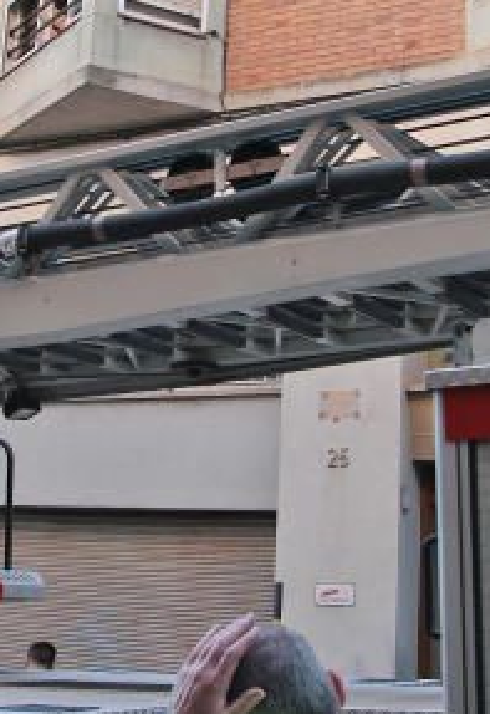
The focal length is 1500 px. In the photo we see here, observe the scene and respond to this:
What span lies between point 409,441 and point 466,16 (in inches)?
138

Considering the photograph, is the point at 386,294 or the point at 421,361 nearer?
the point at 386,294

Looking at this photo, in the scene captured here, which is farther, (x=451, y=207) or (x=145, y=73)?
(x=145, y=73)

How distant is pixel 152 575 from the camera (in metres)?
13.8

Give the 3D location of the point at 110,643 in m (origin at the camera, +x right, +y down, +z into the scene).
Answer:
(-1.22, 2.56, 13.84)

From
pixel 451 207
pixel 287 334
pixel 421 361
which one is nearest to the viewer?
pixel 451 207

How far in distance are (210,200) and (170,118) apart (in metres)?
8.28

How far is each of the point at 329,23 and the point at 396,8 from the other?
66 centimetres

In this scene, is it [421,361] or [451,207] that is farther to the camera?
[421,361]

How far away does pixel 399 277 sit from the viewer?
4856 millimetres

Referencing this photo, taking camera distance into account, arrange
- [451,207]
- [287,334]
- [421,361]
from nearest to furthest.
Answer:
[451,207] < [287,334] < [421,361]

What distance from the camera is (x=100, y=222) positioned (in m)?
5.43

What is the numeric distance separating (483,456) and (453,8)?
31.7 ft

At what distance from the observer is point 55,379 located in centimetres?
642

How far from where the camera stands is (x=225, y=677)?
2531 millimetres

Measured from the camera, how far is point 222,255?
17.2 ft

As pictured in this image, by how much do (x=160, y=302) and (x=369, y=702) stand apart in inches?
66.7

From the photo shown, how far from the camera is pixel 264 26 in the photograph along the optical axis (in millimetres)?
13456

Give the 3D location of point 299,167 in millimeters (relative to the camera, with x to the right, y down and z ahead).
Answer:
(190, -656, 5195)

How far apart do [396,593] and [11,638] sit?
13.3 feet

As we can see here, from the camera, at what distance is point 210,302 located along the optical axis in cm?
526

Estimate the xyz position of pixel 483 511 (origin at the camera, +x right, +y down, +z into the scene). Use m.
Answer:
(0.51, 0.33, 3.33)

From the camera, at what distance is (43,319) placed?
5.68m
